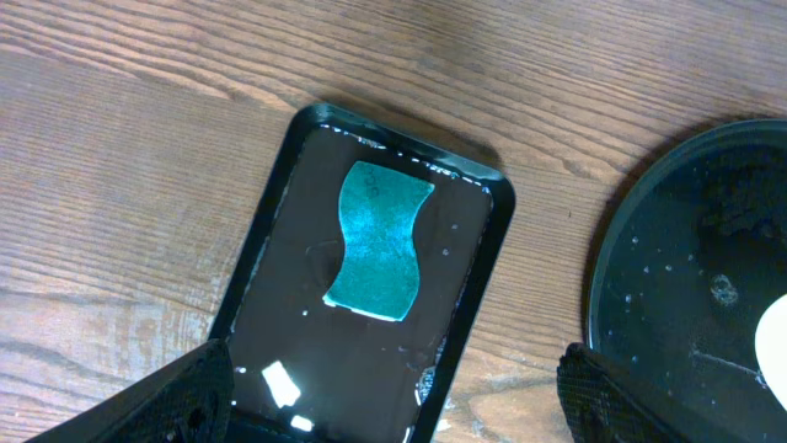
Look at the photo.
Query: From fingertips to the teal sponge at (380, 240), what's the distance? Answer in cm.
Result: 22.0 centimeters.
Query: What forward advance puts the fingertips level with the smaller rectangular black tray at (264, 247)? Answer in cm.
Result: 21.6 centimeters.
Query: Does the smaller rectangular black tray at (264, 247) appear on the left or right relative to the tool tip?
Result: Left.
